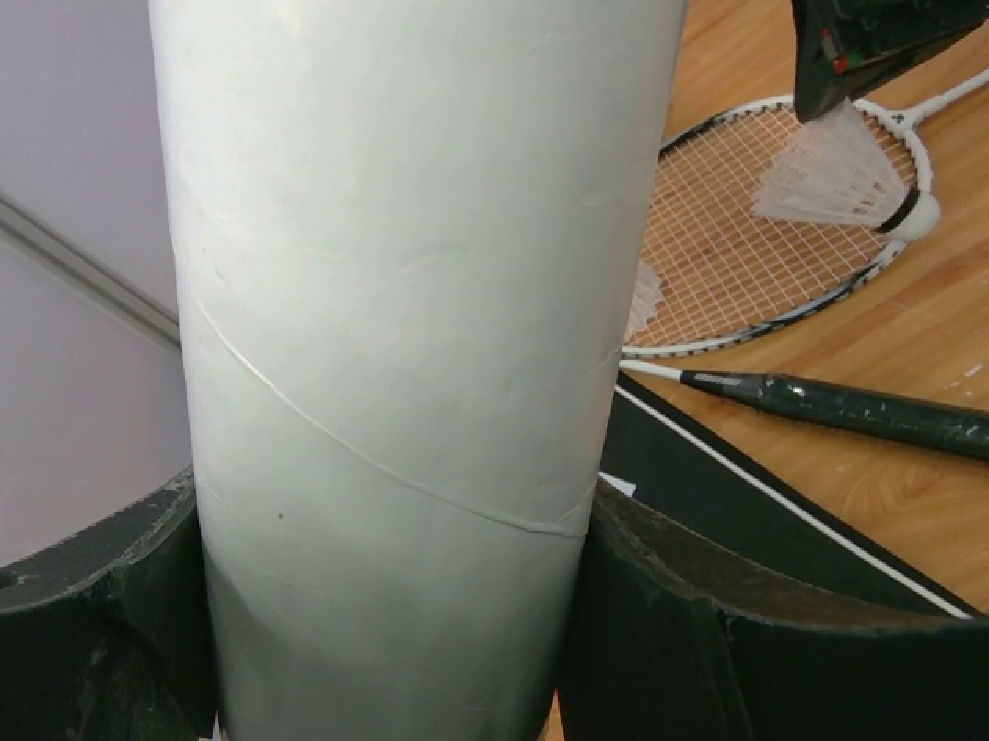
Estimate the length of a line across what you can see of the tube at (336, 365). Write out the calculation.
True size ≈ 5.2 cm
Edge pixels: (185, 365), (616, 365)
Apparent size = 616 − 185 = 431 px
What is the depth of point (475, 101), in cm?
6.1
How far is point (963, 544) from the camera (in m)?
0.309
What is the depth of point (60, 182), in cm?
67.4
